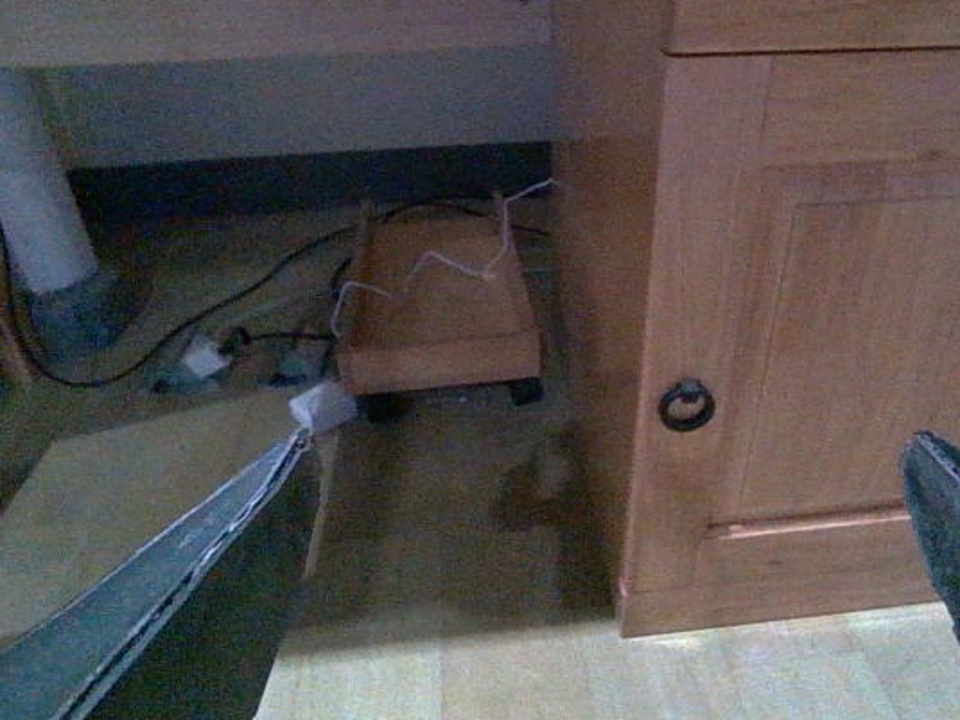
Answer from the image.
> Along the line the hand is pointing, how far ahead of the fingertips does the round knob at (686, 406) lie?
Around 32.7 centimetres forward.
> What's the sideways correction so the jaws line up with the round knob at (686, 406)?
Approximately 9.1 centimetres to the right.
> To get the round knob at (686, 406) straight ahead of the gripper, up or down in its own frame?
It's down.
